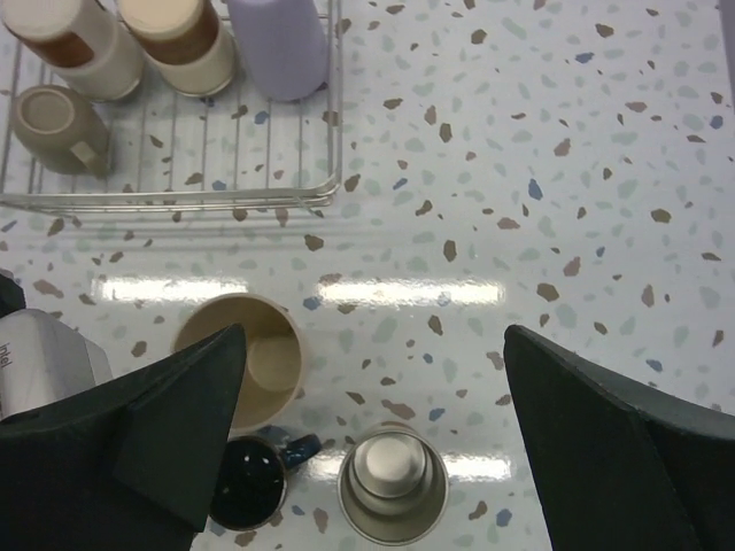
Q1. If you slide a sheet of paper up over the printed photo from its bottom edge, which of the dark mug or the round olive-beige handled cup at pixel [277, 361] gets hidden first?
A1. the dark mug

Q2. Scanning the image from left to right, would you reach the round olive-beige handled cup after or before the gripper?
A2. before

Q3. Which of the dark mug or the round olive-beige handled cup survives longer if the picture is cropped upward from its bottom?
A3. the round olive-beige handled cup

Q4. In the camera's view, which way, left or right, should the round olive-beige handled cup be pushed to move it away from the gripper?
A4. left

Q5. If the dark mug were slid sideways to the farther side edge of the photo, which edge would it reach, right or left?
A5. right

